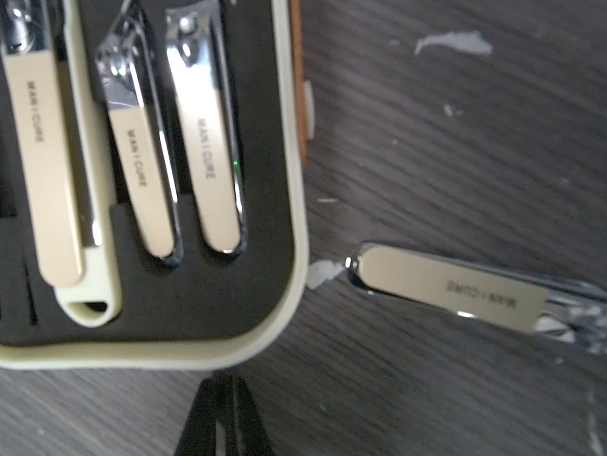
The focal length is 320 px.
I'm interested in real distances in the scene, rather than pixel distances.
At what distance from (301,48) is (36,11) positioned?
0.062m

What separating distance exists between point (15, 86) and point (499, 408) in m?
0.142

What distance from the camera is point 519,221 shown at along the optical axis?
8.9cm

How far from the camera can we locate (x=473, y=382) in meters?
0.096

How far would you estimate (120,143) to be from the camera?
6.8 centimetres

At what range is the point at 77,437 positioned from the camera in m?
0.098

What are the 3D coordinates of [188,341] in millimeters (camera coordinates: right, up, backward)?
(-31, -28, -82)

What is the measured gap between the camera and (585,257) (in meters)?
0.091

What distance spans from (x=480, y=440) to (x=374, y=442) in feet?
0.086

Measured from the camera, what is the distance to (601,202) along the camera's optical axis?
89 millimetres

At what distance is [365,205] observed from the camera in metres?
0.087

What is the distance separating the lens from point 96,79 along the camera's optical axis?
0.066m

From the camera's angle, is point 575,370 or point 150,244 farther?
point 575,370

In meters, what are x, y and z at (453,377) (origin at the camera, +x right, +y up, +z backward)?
(0.037, -0.036, -0.096)

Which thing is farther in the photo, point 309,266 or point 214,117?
point 309,266

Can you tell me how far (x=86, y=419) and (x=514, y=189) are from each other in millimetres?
138

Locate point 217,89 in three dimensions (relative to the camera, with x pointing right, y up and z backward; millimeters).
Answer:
(-19, 29, -67)

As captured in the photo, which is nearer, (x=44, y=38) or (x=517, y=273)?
(x=44, y=38)

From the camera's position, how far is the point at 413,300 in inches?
3.45

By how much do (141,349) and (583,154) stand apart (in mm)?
114

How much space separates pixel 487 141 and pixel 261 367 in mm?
79
